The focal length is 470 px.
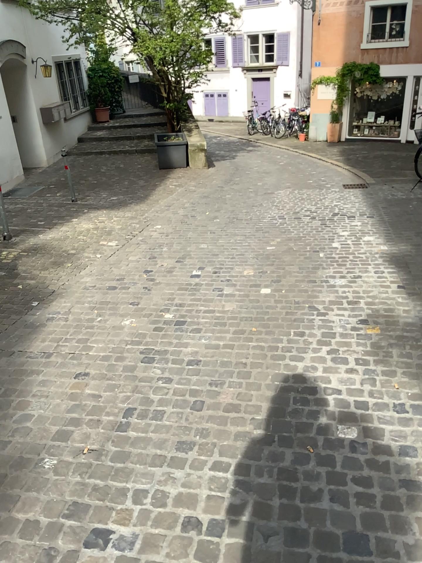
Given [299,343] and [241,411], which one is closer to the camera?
[241,411]

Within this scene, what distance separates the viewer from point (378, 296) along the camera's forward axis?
11.6ft

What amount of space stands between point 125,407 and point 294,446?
2.99 ft

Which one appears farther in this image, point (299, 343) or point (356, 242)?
point (356, 242)

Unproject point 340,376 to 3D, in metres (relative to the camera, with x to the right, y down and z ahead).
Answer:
(0.73, 0.56, 2.61)

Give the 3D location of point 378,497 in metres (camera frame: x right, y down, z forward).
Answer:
(0.66, 0.87, 1.83)

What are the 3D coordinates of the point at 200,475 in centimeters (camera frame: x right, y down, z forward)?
(-4, 86, 200)

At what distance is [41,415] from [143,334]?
94 cm

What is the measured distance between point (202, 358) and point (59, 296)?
1.63 meters

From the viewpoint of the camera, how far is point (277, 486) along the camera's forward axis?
191cm

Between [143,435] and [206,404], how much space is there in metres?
0.37

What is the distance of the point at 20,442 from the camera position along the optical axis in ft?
7.44

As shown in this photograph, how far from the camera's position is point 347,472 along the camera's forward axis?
1956mm

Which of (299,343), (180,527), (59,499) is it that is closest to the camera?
(180,527)

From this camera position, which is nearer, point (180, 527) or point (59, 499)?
point (180, 527)

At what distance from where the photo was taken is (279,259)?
14.8 ft

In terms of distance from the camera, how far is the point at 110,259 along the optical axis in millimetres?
4727

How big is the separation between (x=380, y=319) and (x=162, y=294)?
1699 mm

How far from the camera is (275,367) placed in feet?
8.98

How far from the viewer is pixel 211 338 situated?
3.12 metres

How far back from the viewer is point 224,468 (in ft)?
6.64

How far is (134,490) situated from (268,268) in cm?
269

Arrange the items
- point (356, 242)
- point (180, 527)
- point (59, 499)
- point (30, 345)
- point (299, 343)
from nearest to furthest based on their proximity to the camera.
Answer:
point (180, 527) < point (59, 499) < point (299, 343) < point (30, 345) < point (356, 242)
